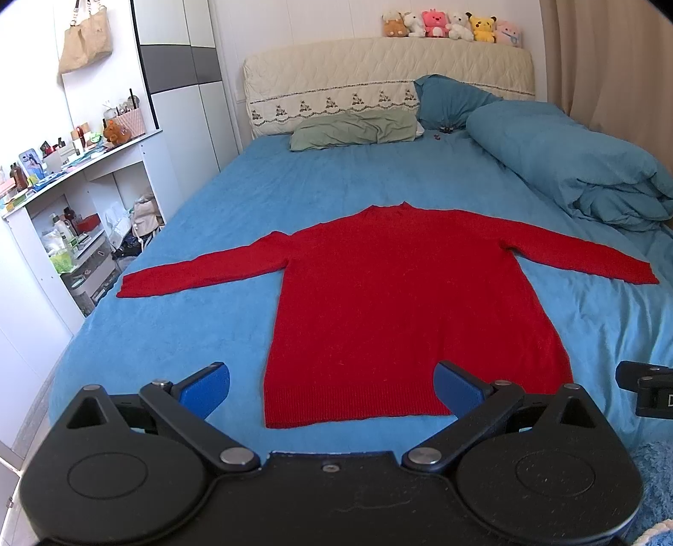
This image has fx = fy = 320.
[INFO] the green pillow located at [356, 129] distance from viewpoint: 146.9 cm.
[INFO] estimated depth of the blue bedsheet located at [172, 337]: 49.6 cm.
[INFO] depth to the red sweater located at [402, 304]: 50.2 cm.
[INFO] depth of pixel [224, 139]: 183.2 cm.
